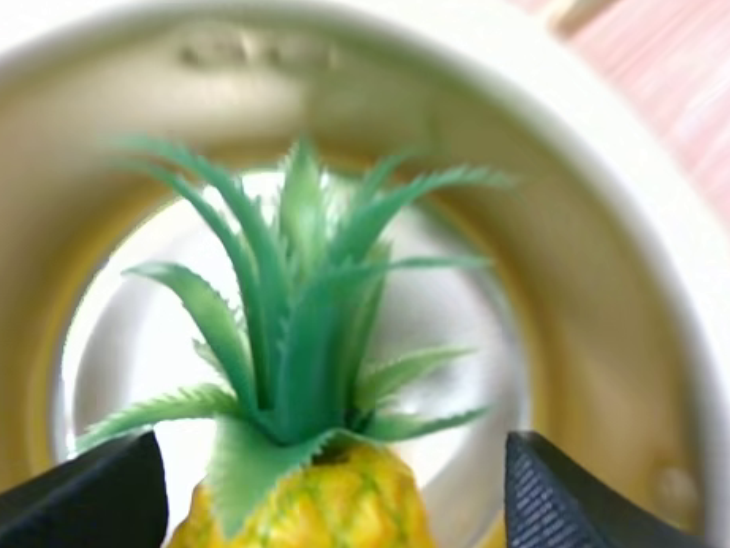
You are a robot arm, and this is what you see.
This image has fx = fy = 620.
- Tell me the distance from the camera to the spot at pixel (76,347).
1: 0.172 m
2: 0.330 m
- 1
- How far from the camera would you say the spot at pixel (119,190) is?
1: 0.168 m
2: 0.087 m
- 1
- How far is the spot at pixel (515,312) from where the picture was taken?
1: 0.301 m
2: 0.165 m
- 2
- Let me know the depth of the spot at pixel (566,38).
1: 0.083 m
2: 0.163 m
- 2
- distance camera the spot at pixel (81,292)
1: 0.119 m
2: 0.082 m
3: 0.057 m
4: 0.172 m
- 4
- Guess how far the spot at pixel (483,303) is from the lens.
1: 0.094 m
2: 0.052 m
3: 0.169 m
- 3
